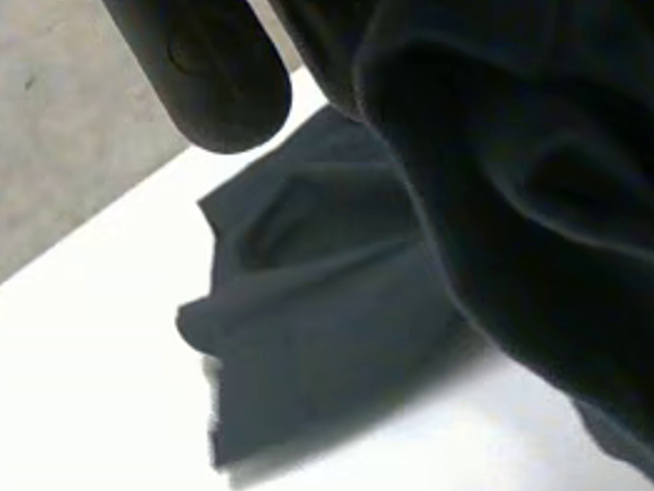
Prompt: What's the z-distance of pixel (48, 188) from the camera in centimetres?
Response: 71.7 cm or so.

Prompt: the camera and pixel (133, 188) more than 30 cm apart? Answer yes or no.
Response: Yes

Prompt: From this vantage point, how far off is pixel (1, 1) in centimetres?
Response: Around 67.1 cm.

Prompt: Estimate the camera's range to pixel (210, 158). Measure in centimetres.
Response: It's about 69.0 cm away.

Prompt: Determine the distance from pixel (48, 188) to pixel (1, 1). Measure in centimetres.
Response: Estimated: 13.1 cm.

